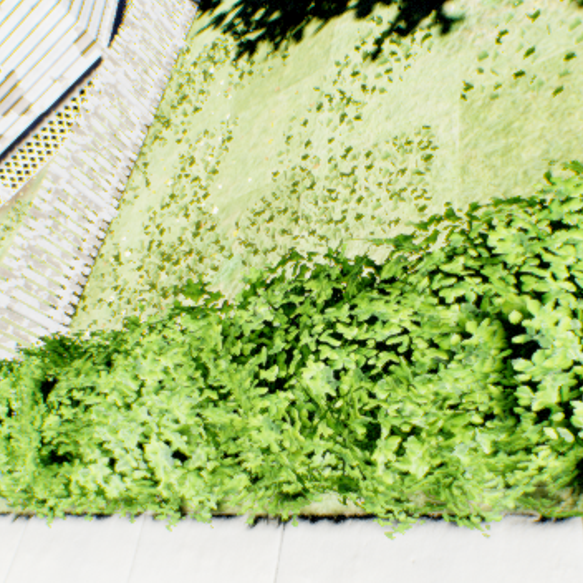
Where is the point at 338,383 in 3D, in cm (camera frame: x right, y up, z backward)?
(22, -42, -232)

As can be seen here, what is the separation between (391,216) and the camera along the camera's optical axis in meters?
5.44

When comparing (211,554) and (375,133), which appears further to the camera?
(375,133)

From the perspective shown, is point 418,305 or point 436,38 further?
point 436,38

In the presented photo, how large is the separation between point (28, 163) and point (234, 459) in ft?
45.4

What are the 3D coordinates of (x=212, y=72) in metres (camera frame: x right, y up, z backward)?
(-1.45, 4.08, -10.68)

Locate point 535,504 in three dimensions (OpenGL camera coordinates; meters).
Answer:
(1.42, -1.23, -2.87)

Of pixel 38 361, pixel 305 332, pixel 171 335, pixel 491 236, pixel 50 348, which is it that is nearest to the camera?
pixel 491 236

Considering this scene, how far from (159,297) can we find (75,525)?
3.07 meters

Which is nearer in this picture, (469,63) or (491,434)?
(491,434)

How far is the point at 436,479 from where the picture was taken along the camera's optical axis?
2919 mm

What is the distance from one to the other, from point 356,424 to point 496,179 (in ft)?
11.6

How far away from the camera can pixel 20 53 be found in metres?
13.1

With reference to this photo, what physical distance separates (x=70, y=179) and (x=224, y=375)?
7741 mm

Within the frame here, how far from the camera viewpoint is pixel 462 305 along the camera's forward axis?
2.21 meters

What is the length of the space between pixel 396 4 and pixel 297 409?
700cm

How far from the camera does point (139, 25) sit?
38.5 ft

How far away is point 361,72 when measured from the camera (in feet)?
24.0

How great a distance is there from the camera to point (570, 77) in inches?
195

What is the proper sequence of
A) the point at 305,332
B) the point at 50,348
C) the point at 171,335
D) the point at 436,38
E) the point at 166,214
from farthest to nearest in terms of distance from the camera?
1. the point at 166,214
2. the point at 436,38
3. the point at 50,348
4. the point at 171,335
5. the point at 305,332

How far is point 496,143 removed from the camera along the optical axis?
5084 mm

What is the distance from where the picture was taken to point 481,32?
6.16 meters

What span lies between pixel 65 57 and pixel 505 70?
11050mm
